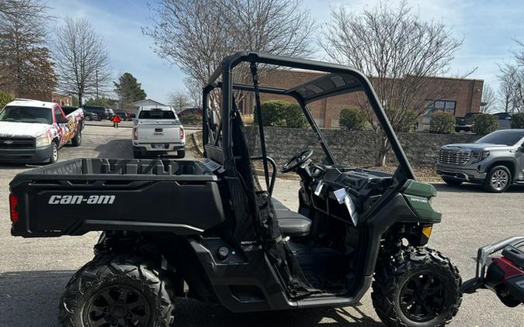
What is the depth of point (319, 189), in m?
3.630
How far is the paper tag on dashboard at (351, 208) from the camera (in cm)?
312.9
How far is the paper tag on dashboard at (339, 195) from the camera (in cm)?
314.6
